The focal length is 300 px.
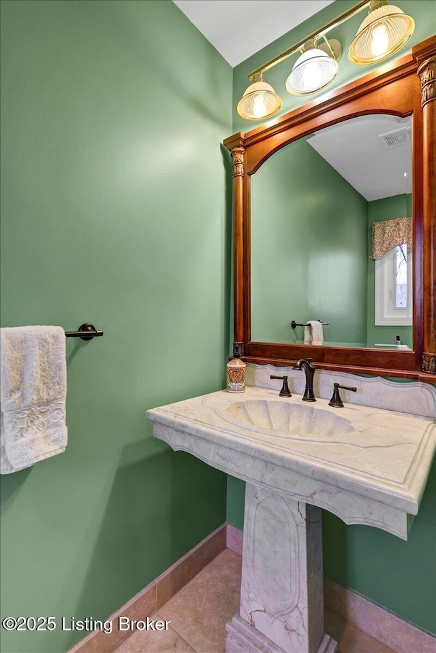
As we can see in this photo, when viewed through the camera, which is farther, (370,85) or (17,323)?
(370,85)

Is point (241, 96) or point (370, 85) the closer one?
point (370, 85)

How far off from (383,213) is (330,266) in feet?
0.88

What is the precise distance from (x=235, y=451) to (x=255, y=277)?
0.90m

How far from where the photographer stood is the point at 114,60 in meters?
1.04

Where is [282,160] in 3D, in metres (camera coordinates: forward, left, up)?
(1.41, -0.30, 0.79)

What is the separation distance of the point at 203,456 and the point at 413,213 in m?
1.09

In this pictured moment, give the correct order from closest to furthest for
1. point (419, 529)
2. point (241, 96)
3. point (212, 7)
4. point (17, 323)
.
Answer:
point (17, 323) < point (419, 529) < point (212, 7) < point (241, 96)

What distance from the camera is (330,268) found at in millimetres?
1275

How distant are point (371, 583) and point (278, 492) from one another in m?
0.78

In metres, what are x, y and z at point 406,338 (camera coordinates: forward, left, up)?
(1.07, -0.68, -0.04)

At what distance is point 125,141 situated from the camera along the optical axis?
1.07 meters

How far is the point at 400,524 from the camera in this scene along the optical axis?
60 cm

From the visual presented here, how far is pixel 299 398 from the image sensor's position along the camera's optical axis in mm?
1244

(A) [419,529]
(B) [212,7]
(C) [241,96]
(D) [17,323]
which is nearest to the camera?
(D) [17,323]

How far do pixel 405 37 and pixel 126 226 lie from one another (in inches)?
44.4

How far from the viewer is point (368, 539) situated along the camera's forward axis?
113cm

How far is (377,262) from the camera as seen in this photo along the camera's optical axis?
114 cm

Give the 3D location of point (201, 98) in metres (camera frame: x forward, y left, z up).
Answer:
(1.38, 0.07, 1.06)

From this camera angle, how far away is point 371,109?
1116mm

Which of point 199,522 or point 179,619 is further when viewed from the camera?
point 199,522

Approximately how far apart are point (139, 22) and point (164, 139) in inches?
15.8

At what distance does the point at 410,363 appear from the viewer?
3.44ft
